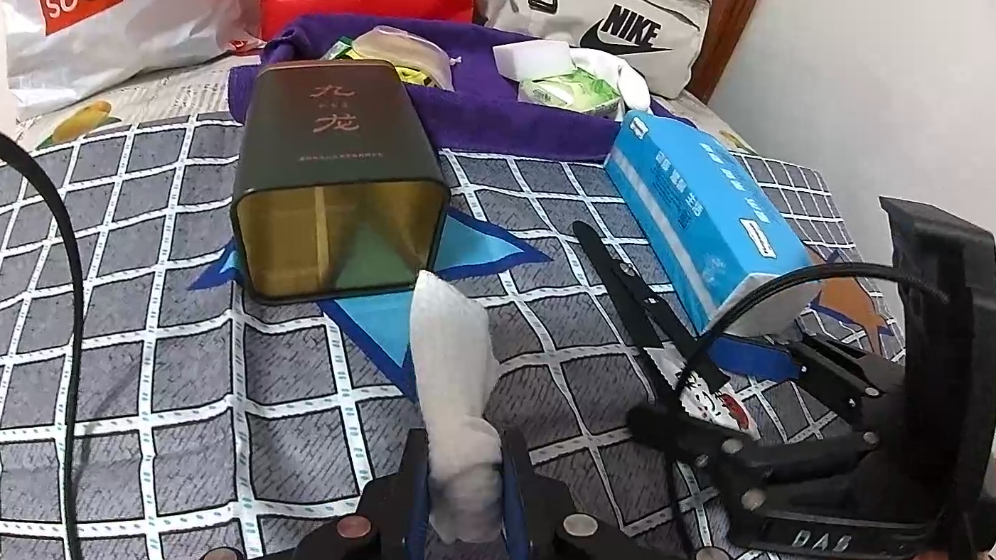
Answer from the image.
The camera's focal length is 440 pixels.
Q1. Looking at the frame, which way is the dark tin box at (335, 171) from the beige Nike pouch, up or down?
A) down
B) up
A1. A) down

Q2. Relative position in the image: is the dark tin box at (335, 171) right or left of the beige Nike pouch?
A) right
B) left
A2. B) left

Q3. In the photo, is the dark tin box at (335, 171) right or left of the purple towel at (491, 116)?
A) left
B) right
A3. A) left

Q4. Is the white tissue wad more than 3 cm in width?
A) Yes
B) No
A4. B) No

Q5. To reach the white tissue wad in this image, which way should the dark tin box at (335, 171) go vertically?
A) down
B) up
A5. A) down

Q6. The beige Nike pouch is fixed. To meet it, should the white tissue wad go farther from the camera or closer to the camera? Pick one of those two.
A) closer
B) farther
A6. B) farther

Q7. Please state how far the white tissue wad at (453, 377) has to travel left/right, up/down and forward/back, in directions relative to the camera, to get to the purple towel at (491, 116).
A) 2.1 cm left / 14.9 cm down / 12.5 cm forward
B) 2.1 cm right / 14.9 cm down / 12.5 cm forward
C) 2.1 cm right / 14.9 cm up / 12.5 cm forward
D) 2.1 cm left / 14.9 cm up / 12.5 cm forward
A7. C) 2.1 cm right / 14.9 cm up / 12.5 cm forward

